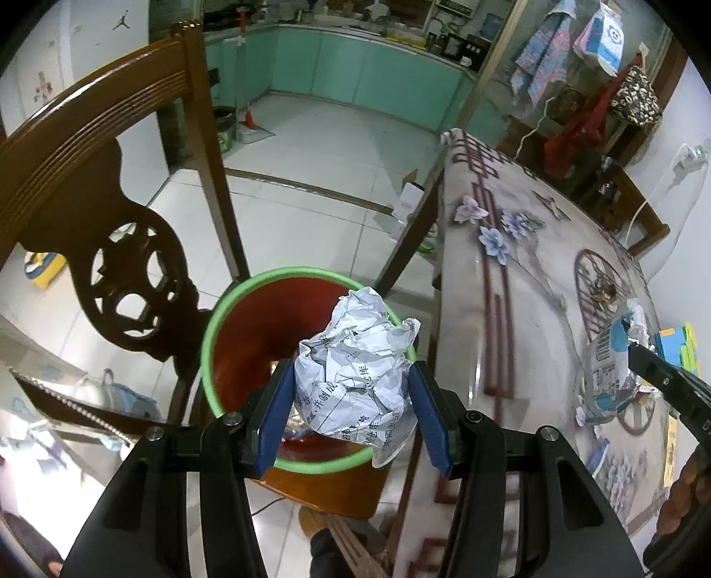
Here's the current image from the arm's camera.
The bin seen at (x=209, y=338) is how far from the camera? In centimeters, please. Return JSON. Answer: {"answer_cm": 26.7}
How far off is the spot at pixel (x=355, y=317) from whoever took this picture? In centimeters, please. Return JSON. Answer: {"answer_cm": 12.1}
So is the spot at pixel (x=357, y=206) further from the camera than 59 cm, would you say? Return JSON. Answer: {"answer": true}
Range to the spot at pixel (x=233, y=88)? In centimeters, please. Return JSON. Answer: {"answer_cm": 138.6}
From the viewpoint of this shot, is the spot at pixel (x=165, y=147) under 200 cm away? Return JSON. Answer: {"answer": true}
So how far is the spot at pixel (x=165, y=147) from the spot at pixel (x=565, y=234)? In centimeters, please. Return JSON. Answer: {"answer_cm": 188.0}
